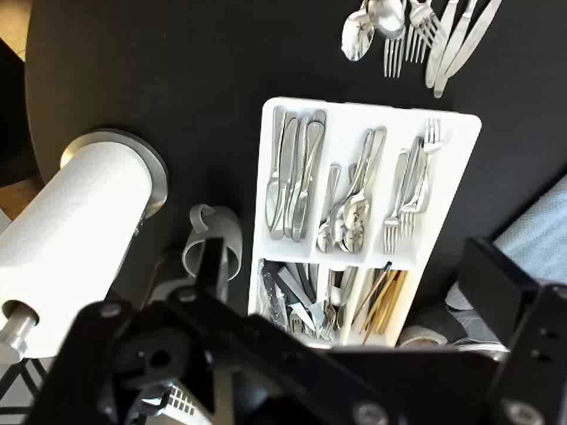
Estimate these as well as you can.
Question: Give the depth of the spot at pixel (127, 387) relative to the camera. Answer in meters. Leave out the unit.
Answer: 0.109

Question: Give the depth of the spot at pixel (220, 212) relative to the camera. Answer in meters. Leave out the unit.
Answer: 0.692

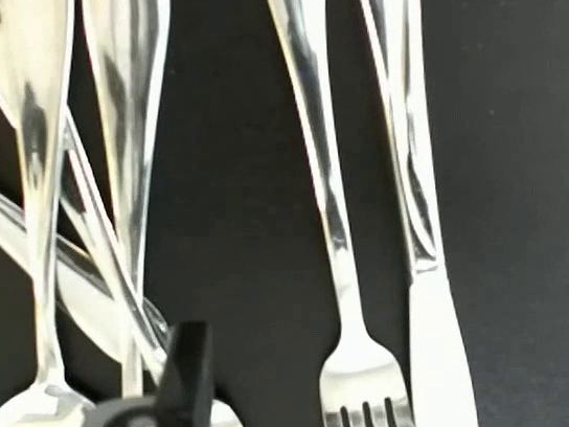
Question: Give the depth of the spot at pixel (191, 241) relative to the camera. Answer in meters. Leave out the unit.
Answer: 0.207

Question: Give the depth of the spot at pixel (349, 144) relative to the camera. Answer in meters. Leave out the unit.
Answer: 0.204

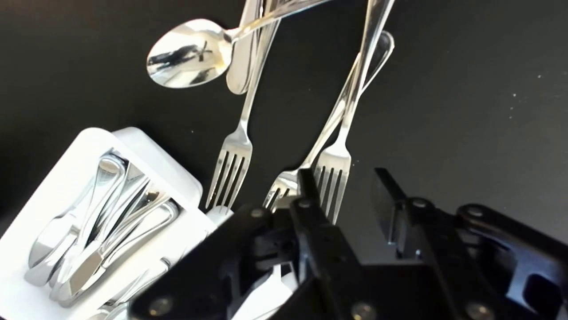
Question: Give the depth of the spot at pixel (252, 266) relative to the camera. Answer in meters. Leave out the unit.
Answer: 0.119

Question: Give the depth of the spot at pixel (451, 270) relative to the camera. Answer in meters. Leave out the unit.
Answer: 0.083

